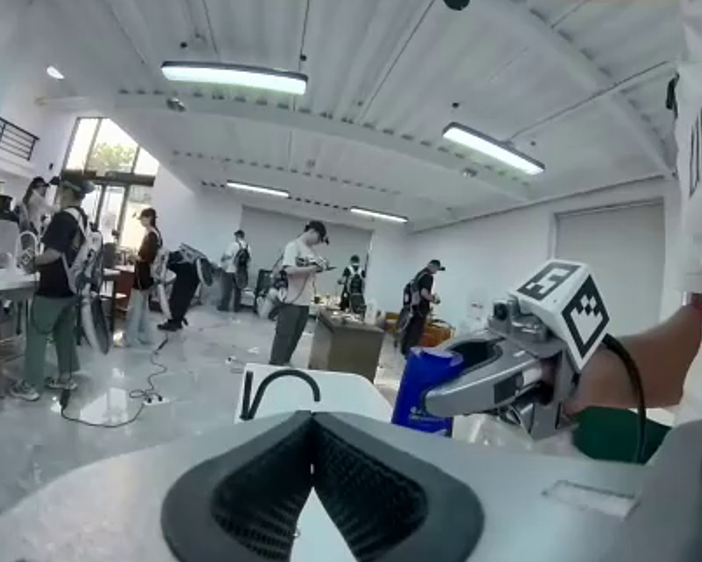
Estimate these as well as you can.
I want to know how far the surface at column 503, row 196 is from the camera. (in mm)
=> 4067 millimeters
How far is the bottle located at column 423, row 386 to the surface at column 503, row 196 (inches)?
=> 189.3 inches
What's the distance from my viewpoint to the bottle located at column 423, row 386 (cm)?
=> 21.3 centimeters
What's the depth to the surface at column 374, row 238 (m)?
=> 5.114 meters
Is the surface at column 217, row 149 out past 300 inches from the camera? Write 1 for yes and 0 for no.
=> 0
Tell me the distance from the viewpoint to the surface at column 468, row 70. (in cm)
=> 173.7 centimeters
